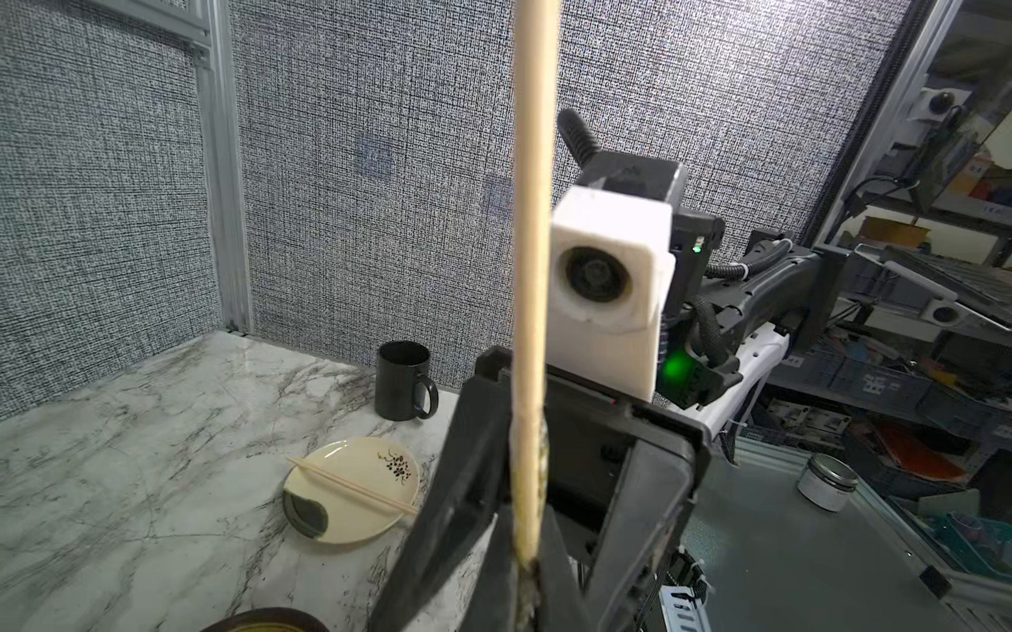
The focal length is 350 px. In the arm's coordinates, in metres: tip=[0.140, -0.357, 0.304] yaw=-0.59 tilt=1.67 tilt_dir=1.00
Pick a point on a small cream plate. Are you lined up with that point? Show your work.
Small cream plate: pixel (332, 514)
Going straight down, the gripper lands: below the image
Error right in the image: about -0.150 m
Error up in the image: about 0.223 m
Image right, in the arm's axes = (cos(yaw), sin(yaw)) = (cos(-0.59), sin(-0.59)) = (0.831, -0.556)
Image up, in the arm's axes = (-sin(yaw), cos(yaw)) = (0.556, 0.831)
Move = error right * image right + error up * image up = -0.150 * (0.831, -0.556) + 0.223 * (0.556, 0.831) = (-0.001, 0.269) m
Goal = tip + move = (0.140, -0.357) + (-0.001, 0.269) = (0.139, -0.088) m
Length of the move = sqrt((-0.001)^2 + 0.269^2) = 0.269 m
Lined up (within 0.02 m)? 0.269 >= 0.02, so no
